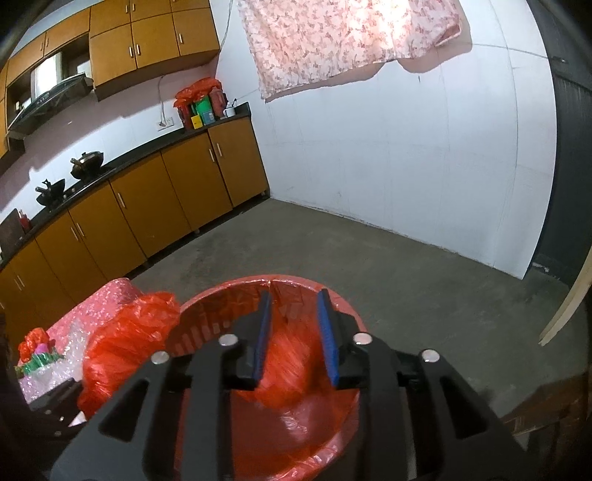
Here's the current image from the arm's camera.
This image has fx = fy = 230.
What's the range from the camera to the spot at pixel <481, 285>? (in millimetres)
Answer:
710 millimetres.
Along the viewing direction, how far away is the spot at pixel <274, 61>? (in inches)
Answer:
42.3 inches.
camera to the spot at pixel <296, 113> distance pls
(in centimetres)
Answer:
124.3 centimetres.
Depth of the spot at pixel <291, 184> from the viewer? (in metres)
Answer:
1.676 metres.
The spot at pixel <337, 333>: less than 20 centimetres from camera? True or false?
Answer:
True.
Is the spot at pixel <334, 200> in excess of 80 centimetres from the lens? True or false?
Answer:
True.
